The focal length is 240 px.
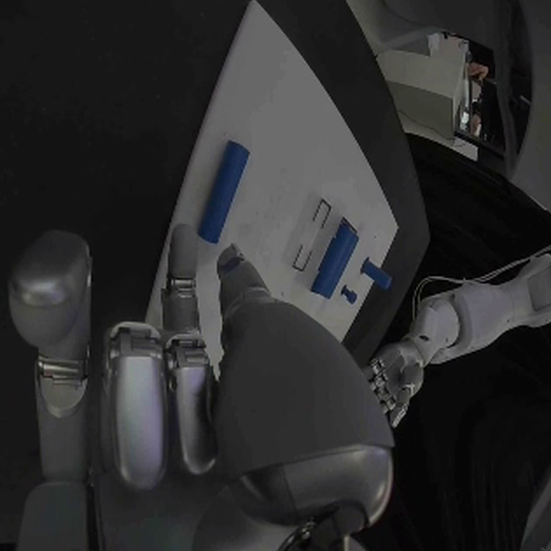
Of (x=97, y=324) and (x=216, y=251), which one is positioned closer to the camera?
(x=97, y=324)

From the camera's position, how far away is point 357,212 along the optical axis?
0.924ft

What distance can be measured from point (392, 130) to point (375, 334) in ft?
1.484

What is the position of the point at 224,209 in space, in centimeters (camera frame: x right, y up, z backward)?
(-2.9, 3.2, -13.6)

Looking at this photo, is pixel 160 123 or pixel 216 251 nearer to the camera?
pixel 160 123

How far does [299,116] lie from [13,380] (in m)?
0.259

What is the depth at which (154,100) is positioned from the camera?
102 mm

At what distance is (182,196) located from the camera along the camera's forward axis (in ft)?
0.427

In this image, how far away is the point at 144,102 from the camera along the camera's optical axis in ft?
0.323

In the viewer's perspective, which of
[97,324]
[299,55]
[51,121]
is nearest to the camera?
[51,121]

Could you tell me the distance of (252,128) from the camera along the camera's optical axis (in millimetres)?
146

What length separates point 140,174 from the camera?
11.1 centimetres

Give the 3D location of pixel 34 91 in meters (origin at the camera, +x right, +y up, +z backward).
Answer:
(-0.102, 0.074, -0.057)

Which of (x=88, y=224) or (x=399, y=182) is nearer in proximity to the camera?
(x=88, y=224)

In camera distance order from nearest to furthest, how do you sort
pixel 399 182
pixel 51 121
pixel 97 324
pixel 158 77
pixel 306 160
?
pixel 51 121, pixel 158 77, pixel 97 324, pixel 306 160, pixel 399 182

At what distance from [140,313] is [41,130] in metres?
0.110

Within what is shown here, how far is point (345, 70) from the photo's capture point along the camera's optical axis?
0.187m

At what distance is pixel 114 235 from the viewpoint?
0.111 m

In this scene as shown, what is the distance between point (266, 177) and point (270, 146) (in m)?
0.018

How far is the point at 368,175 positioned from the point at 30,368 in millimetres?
354

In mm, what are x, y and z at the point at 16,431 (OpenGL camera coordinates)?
(-194, -95, -88)

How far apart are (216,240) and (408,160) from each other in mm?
362

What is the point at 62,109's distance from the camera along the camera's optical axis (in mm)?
70
